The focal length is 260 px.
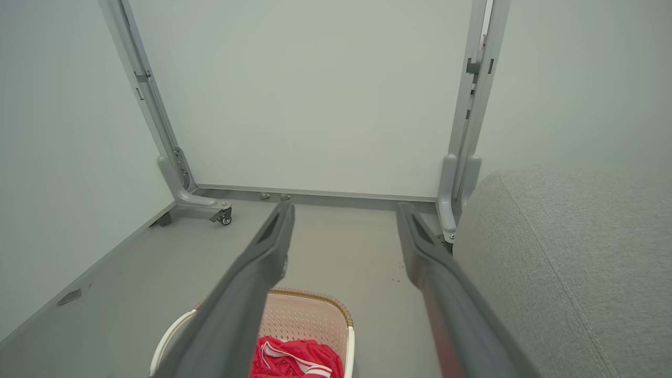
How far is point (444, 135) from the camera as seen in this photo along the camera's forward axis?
746 mm

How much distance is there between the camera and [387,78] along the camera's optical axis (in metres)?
0.701

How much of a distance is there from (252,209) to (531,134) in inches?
36.82

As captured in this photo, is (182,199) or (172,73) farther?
(182,199)

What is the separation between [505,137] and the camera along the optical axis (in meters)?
0.711

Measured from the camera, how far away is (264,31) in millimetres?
699

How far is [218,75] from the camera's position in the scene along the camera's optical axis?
31.04 inches

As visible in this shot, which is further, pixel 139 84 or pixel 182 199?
pixel 182 199

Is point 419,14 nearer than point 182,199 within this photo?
Yes

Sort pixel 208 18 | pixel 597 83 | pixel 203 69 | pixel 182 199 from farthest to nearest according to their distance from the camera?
pixel 182 199, pixel 203 69, pixel 208 18, pixel 597 83

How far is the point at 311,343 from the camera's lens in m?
0.499

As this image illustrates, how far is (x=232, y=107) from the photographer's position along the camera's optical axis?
2.737 ft

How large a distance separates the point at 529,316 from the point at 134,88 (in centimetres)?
102.2

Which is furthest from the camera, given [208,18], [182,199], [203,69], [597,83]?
[182,199]

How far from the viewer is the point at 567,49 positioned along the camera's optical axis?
580mm

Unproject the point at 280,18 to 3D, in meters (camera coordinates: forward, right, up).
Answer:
(0.676, -0.144, 0.454)

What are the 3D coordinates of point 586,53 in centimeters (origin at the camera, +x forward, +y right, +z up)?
(57.5, 59.3, 31.9)

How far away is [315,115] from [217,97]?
33.1 centimetres

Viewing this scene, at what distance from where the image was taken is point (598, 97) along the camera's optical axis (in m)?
0.612

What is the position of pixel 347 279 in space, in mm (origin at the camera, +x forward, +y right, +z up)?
(684, 33, -240)

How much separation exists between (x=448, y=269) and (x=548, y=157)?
85.1 centimetres

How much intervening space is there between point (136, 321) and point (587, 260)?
87.3cm

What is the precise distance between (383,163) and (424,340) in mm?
497
